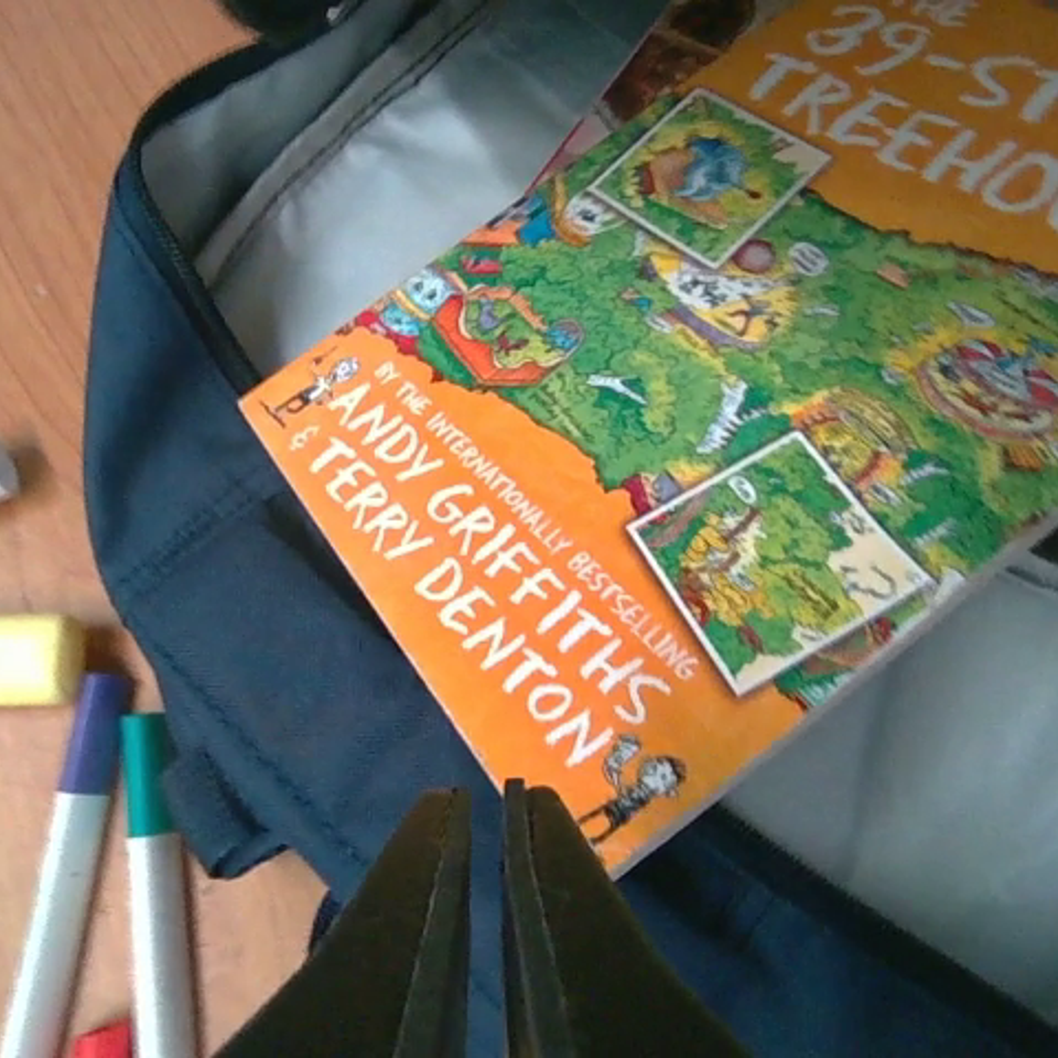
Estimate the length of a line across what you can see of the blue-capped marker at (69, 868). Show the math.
Actual size ≈ 1.3 cm
Opposite edges: (42, 862), (96, 874)
Size in the image = √((96 - 42)² + (874 - 862)²) = 55 px
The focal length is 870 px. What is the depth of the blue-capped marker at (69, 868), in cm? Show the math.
Distance = focal length · actual size / size in the image = 870 · 1.3 / 55 = 20.6 cm
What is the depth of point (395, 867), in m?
0.071
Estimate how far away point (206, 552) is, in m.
0.203
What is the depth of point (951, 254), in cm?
17.2
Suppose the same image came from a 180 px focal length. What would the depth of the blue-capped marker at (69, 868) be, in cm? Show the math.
Distance = focal length · actual size / size in the image = 180 · 1.3 / 55 = 4.3 cm
